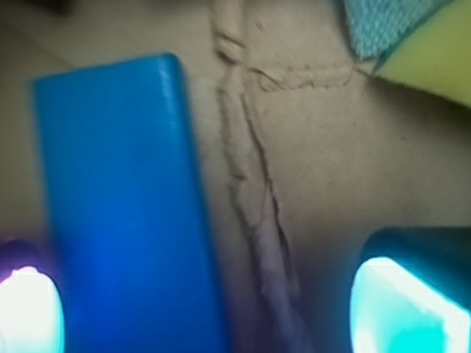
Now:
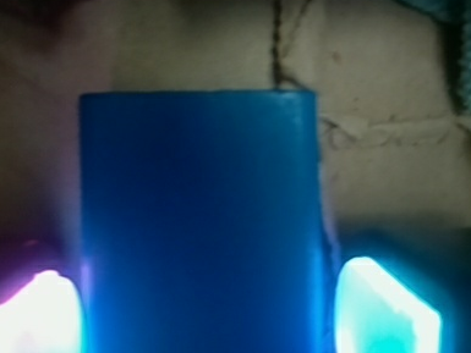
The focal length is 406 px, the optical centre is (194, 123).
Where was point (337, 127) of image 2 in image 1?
[263, 74]
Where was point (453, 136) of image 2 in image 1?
[355, 79]
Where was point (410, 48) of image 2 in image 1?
[315, 16]
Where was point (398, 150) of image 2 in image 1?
[311, 91]
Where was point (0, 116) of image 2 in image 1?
[30, 75]
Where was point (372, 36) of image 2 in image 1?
[285, 9]
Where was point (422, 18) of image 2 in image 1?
out of view
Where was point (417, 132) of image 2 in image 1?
[325, 77]
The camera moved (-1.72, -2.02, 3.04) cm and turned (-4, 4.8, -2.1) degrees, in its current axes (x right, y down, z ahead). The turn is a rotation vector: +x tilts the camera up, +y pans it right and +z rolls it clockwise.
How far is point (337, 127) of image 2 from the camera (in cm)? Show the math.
In image 1: (263, 74)
Lens distortion: small
Corrected for the turn = (263, 74) rotated by (4, -4.8, 2.1) degrees = (231, 48)
Parallax in x = 231 - 337 = -106 px
Pixels from centre = 231 - 194 = 37 px
Depth = (focal length · move right - pixels from centre · move ahead) / parallax = (406 · (-1.72) - 37 · 3.04) / (-106) = (-698.32 - 112.48) / (-106) = -810.8 / (-106) = 7.6 cm
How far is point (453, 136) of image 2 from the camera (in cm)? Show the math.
In image 1: (355, 79)
Lens distortion: too large to triangulate
Depth ≈ 7.8 cm
